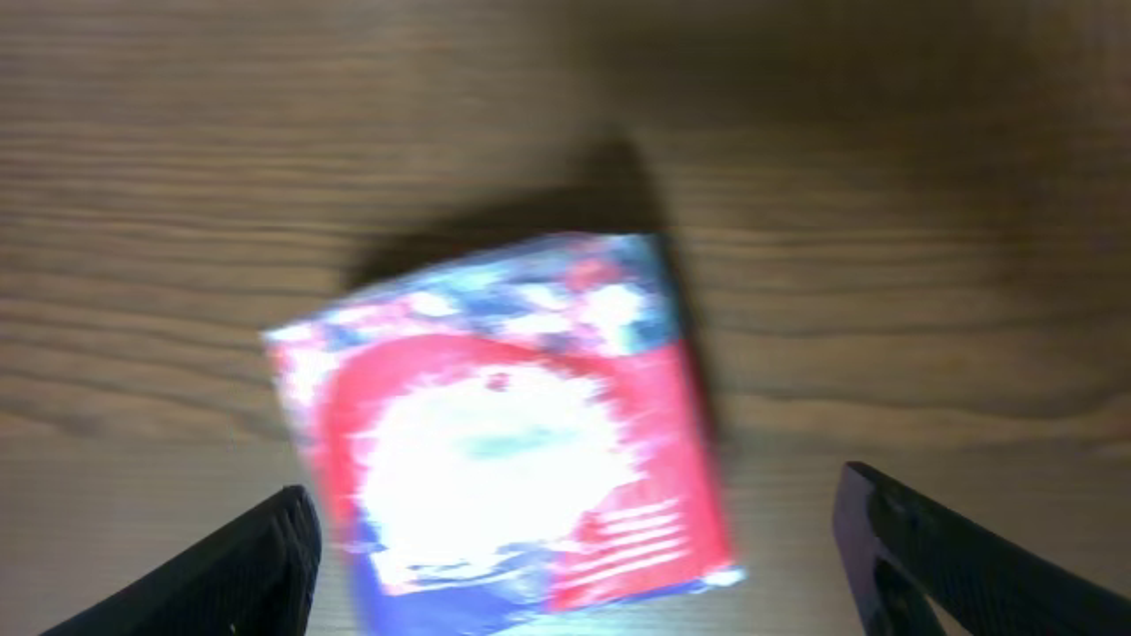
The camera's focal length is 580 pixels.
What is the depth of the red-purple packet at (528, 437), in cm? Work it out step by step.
Real size ≈ 12.6 cm
Edge pixels: (322, 490), (694, 396)
Apparent size = sqrt((694 - 322)^2 + (490 - 396)^2) = 384 px
Distance = focal length * real size / apparent size = 580 * 12.6 / 384 = 19.0 cm
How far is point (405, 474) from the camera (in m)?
0.182
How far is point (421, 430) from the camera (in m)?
0.181
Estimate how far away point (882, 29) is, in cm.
22.6
